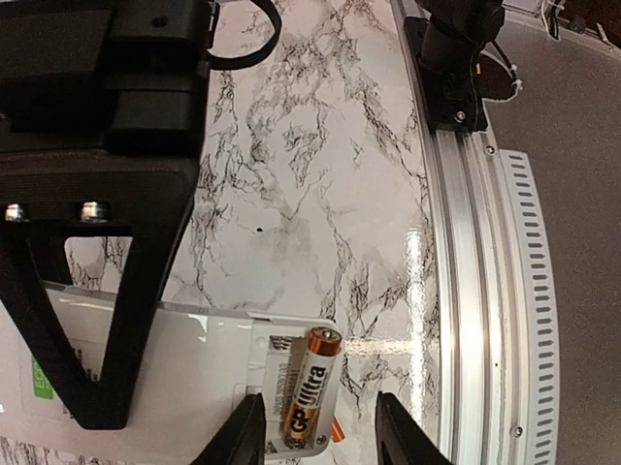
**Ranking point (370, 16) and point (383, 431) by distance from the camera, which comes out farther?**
Point (370, 16)

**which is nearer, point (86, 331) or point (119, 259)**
Point (86, 331)

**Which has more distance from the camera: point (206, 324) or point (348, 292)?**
Point (348, 292)

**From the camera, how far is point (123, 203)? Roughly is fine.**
0.06 meters

